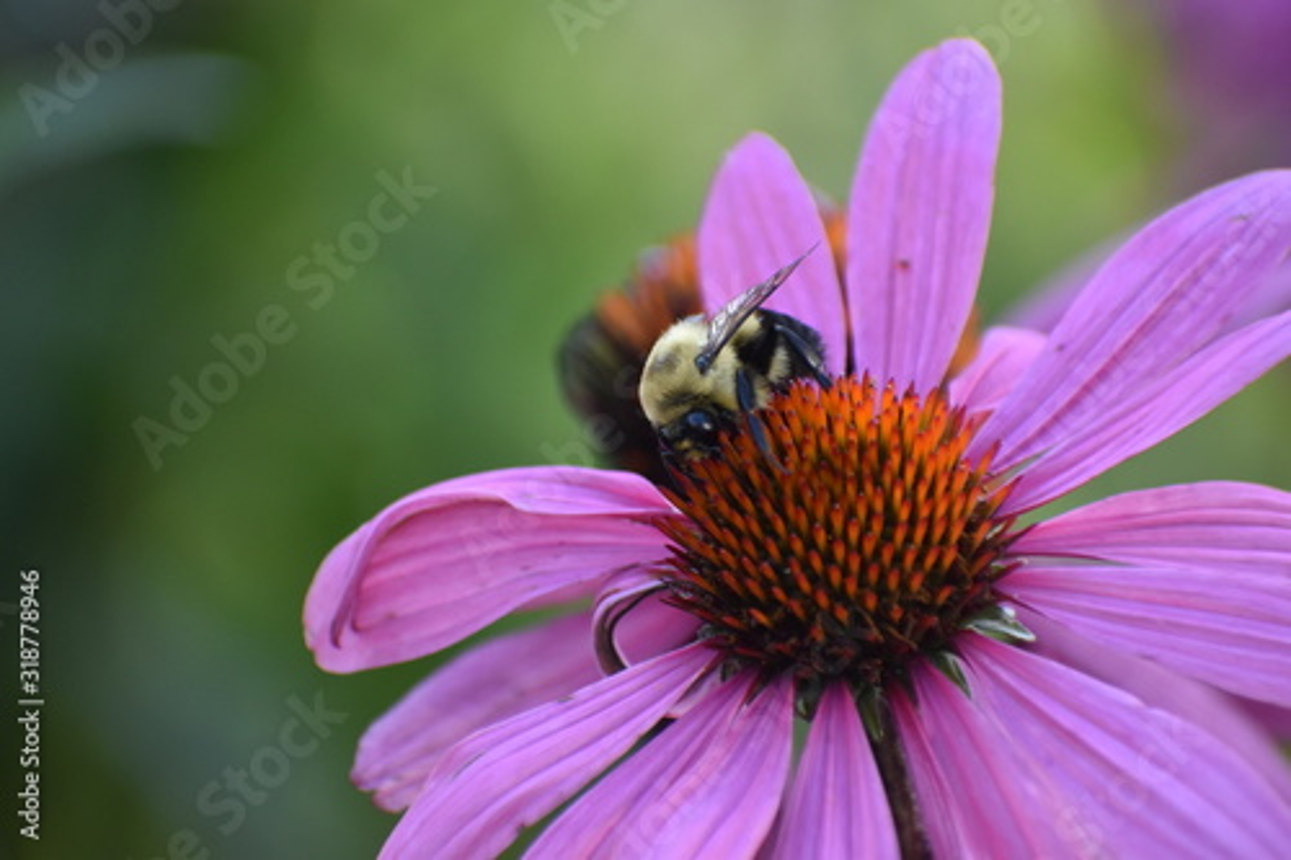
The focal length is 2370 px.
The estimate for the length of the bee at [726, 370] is 19 millimeters.
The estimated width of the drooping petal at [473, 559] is 12 millimeters.
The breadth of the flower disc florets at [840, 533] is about 28 millimeters.
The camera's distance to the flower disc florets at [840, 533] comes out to 183 millimeters.
